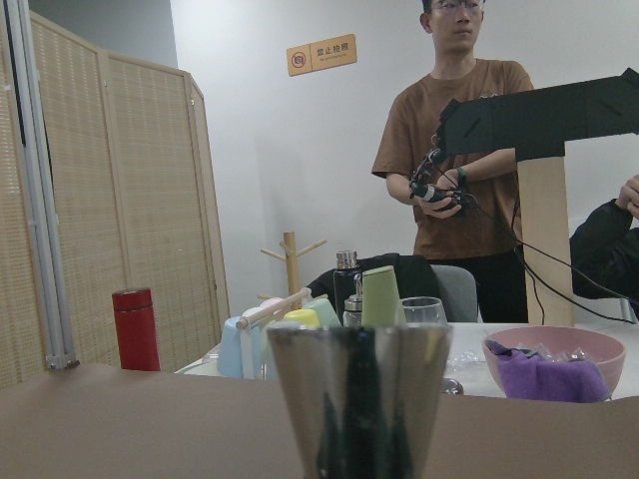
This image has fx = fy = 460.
viewer distance to the spot at pixel (57, 165) (meters)	1.3
range offset the spot at pixel (591, 30) behind the spot at pixel (521, 153) (meters)	1.1
depth of the spot at pixel (554, 442) (meters)	0.4
estimated depth of the spot at pixel (332, 207) (meters)	2.6
the spot at pixel (392, 82) depth value (meters)	2.4
the spot at pixel (370, 131) camera distance (meters)	2.5
measured distance the spot at pixel (332, 207) to the spot at pixel (370, 131) (meters)	0.5
